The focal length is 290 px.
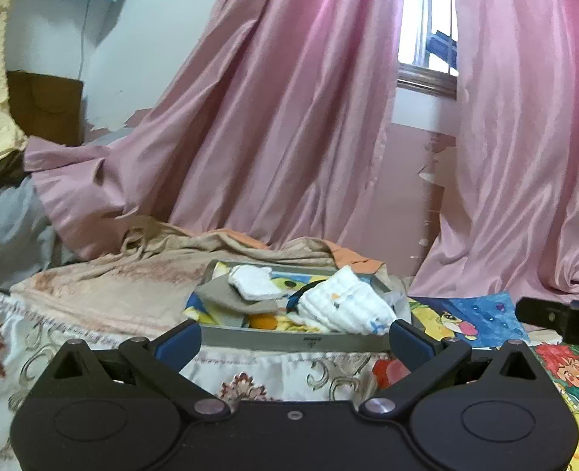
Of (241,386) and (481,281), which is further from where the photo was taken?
(481,281)

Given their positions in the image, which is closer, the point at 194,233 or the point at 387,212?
the point at 194,233

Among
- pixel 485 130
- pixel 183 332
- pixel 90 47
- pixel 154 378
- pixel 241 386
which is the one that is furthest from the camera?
pixel 90 47

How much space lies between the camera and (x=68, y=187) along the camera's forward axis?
1.434ft

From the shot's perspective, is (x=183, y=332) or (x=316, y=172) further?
(x=316, y=172)

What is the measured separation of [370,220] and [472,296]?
342mm

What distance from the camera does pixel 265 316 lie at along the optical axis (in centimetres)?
38.5

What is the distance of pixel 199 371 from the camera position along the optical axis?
0.316 m

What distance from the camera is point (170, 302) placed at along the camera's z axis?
453mm

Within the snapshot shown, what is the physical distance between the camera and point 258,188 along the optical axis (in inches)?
28.48

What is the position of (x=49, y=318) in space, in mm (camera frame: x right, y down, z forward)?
(-345, 112, 298)

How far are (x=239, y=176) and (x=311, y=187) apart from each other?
193mm

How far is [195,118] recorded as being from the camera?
22.95 inches

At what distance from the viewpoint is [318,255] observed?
0.714 m

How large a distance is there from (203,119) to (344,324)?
0.521m

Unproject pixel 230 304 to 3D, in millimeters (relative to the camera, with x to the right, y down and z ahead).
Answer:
(-76, 89, 366)

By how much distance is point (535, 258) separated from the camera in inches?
23.99

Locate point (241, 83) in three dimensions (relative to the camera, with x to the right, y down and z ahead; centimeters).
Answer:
(-10.9, -34.7, 59.4)

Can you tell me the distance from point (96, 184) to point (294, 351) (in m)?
0.486

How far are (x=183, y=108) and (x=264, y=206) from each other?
0.978ft

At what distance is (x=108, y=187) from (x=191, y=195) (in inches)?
7.82

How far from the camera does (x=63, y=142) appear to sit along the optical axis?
964 mm

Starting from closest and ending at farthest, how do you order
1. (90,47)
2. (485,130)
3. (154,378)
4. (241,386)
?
1. (154,378)
2. (241,386)
3. (485,130)
4. (90,47)
